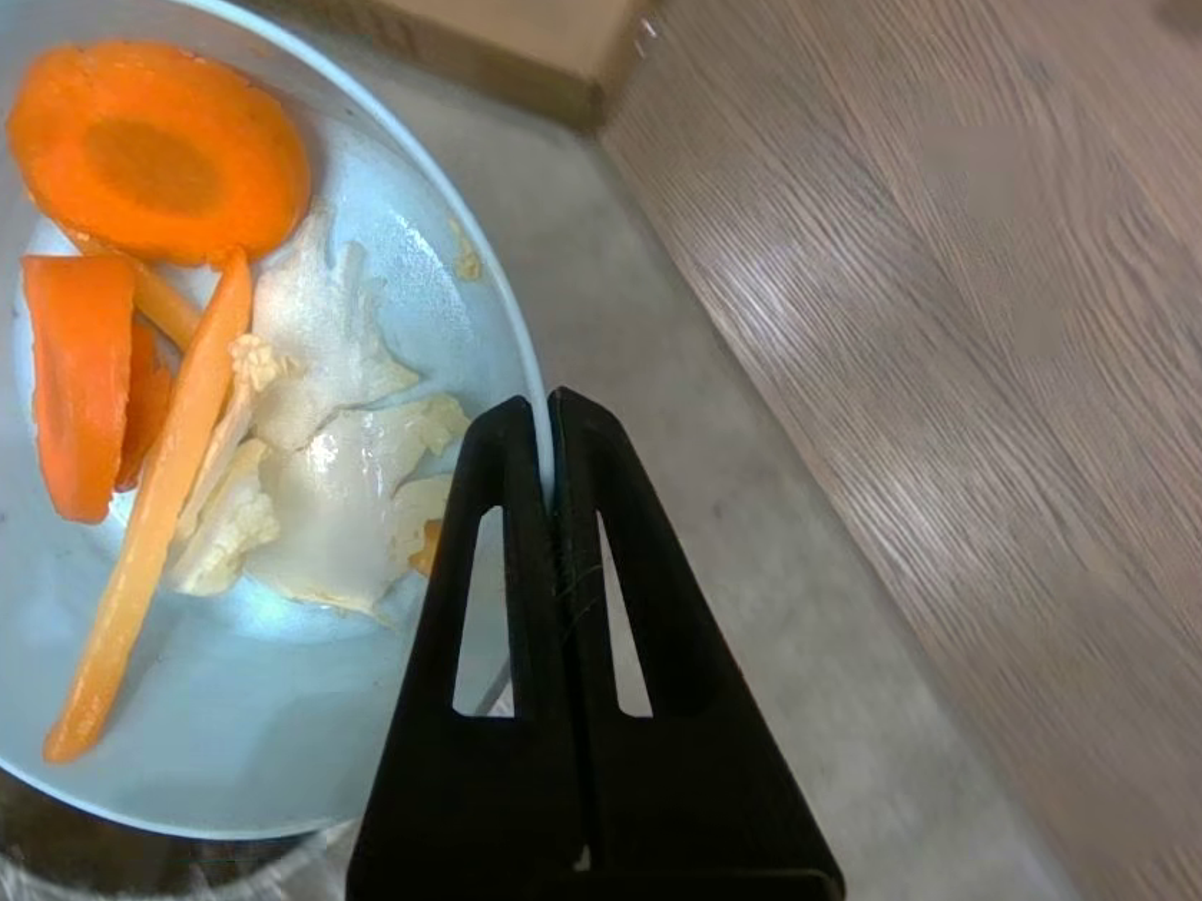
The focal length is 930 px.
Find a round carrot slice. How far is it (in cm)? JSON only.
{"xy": [155, 145], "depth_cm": 13.1}
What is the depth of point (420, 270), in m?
0.149
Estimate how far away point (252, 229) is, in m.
0.140
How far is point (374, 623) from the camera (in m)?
0.166
